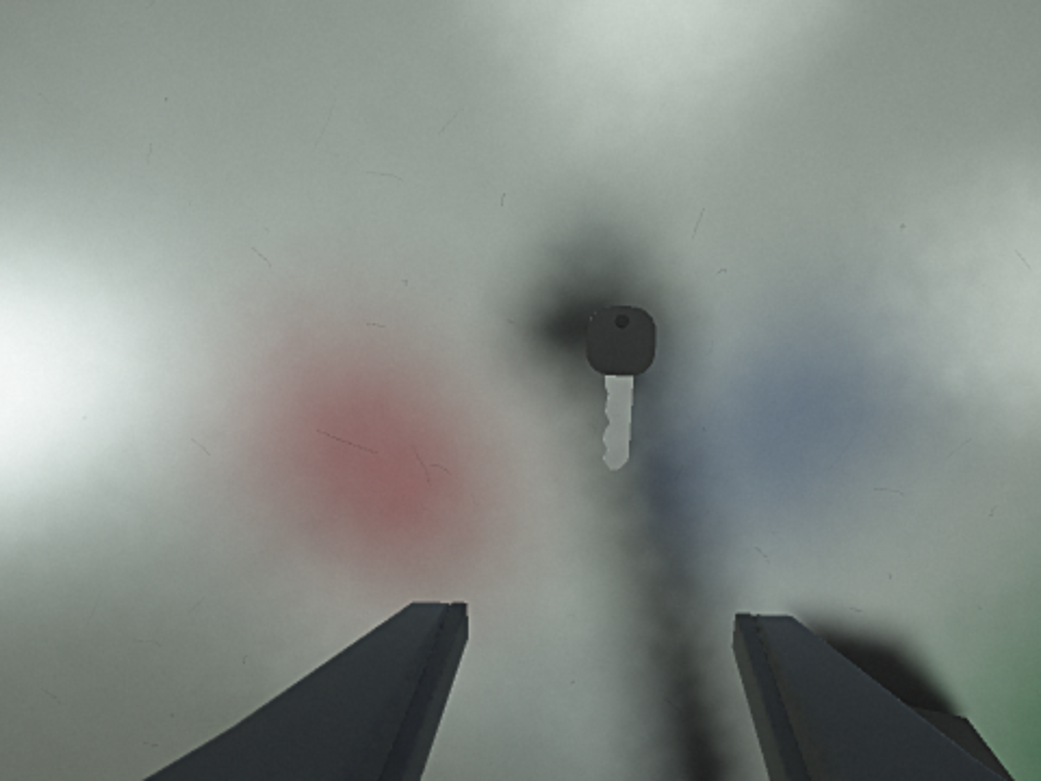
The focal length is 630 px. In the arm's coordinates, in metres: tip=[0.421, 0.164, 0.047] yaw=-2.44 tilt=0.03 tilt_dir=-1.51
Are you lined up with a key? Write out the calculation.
Key: at (619, 369)
Going straight down, the gripper lands at: (598, 412)
Offset right in the image: about 0.005 m
Offset up in the image: about 0.014 m
Image right, in the arm's axes = (cos(yaw), sin(yaw)) = (cos(-2.44), sin(-2.44)) = (-0.764, -0.645)
Image up, in the arm's axes = (-sin(yaw), cos(yaw)) = (0.645, -0.764)
Move = offset right * image right + offset up * image up = 0.005 * (-0.764, -0.645) + 0.014 * (0.645, -0.764) = (0.005, -0.014) m
Goal = tip + move = (0.421, 0.164) + (0.005, -0.014) = (0.426, 0.150) m
Length of the move = sqrt(0.005^2 + (-0.014)^2) = 0.015 m
Lined up (within 0.02 m)? 0.015 < 0.02, so yes
